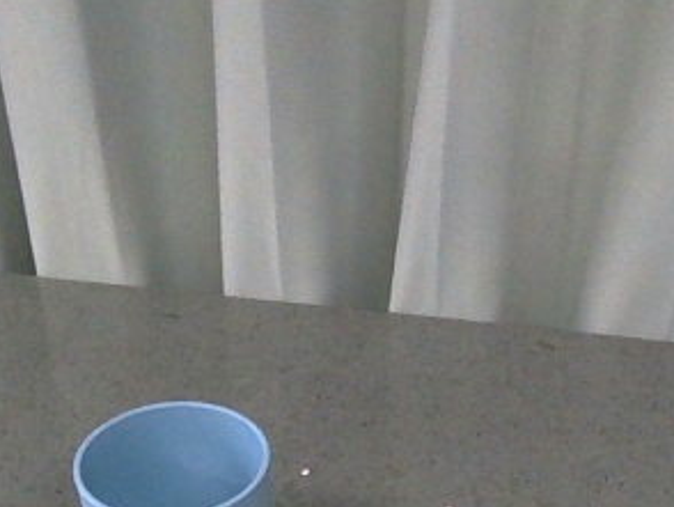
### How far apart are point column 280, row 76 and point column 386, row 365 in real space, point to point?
20.5 centimetres

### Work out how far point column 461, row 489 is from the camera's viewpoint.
50.7 centimetres

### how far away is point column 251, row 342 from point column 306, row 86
18.2 centimetres

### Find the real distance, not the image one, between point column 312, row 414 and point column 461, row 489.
11.4 centimetres

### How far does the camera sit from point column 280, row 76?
62.4 centimetres

